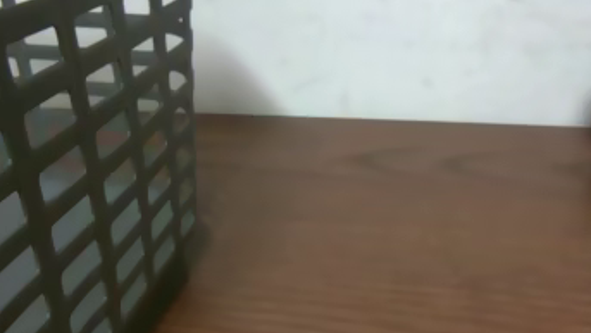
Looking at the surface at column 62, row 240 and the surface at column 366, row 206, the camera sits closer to the surface at column 62, row 240.
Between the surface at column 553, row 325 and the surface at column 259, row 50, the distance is 393mm.
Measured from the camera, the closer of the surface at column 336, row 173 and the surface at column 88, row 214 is the surface at column 88, row 214.
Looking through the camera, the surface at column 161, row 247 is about 324mm away.
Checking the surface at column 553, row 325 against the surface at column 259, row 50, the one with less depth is the surface at column 553, row 325.
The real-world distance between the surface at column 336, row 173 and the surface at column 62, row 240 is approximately 298mm.
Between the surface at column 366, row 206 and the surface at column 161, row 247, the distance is 188mm.
